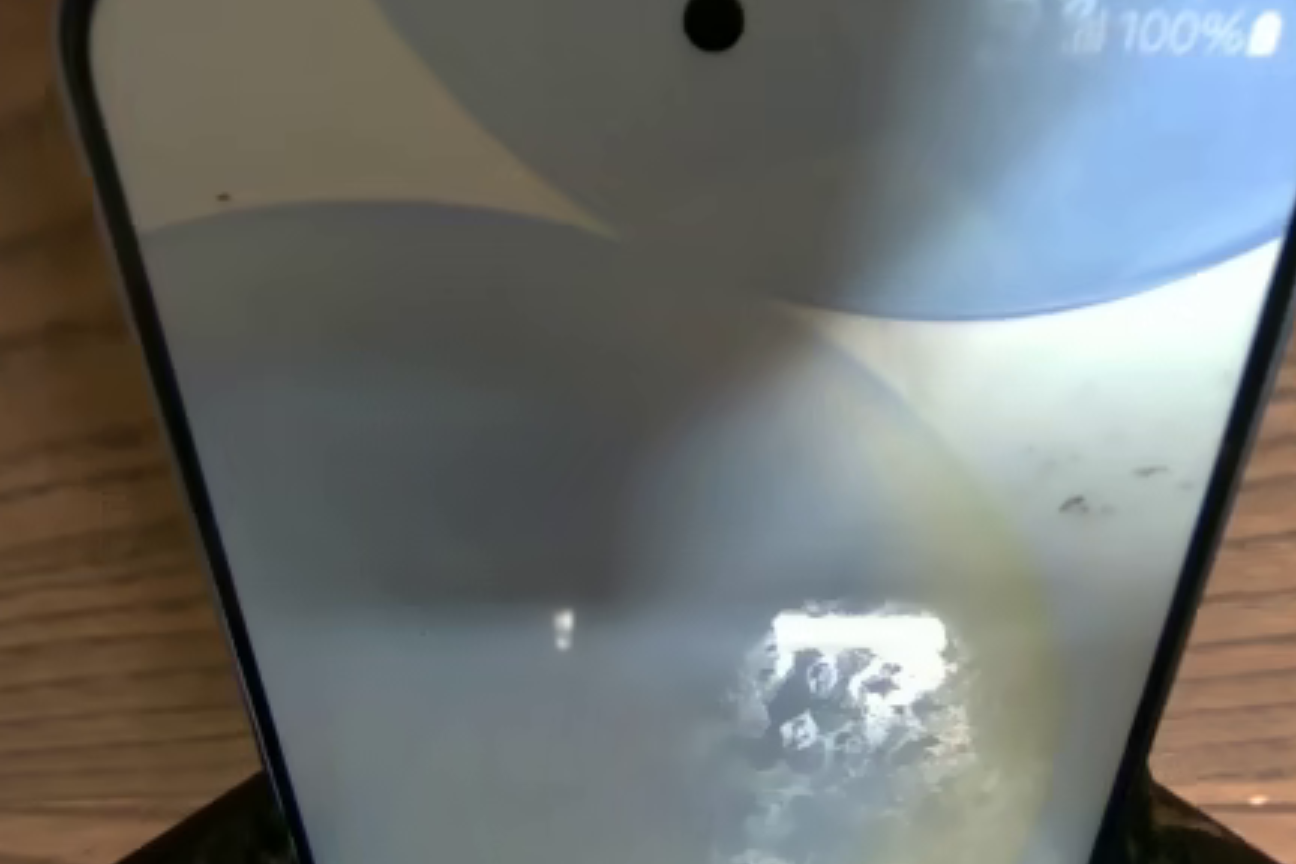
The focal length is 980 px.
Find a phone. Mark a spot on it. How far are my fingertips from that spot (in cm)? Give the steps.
Where the fingertips would meet: at (709, 823), depth ≈ 9.5 cm
Phone: at (712, 271), depth ≈ 6.2 cm
Forward = object depth − fingertip depth = 6.2 − 9.5 = -3.3 cm
Right of the fingertips ≈ 0.1 cm
Down from the fingertips ≈ -4.7 cm
Straight-line distance = √(forward² + right² + down²) = √((-3.3)² + 0.1² + (-4.7)²) = 5.7 cm
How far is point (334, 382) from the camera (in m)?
0.066
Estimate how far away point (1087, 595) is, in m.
0.073
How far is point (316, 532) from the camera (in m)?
0.071
